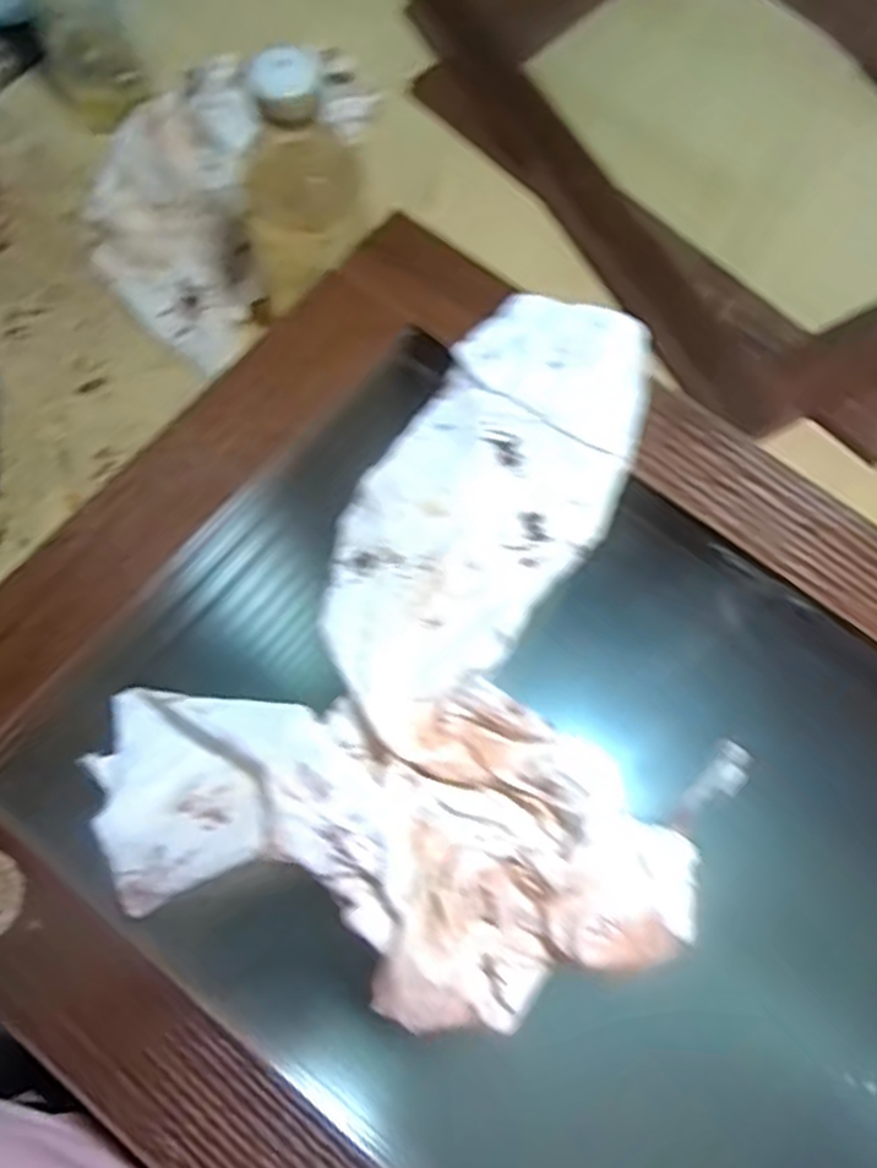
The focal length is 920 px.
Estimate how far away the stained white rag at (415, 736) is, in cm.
33.3
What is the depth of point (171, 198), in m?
0.626
